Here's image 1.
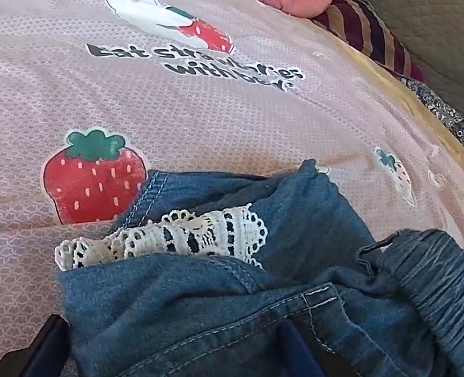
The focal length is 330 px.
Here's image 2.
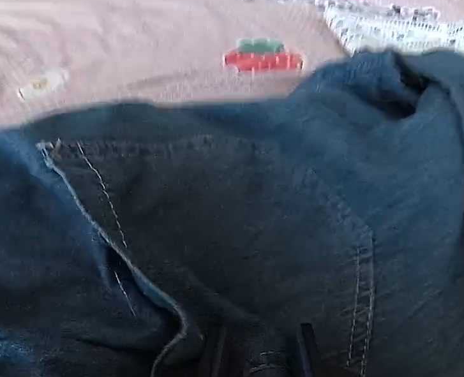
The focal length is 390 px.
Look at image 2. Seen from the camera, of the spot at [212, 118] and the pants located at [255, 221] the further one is the spot at [212, 118].
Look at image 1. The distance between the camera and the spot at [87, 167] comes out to 16.1 cm.
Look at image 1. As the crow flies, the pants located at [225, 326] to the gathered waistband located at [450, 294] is 9.4 cm.
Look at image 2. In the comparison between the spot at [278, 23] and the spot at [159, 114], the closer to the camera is the spot at [159, 114].
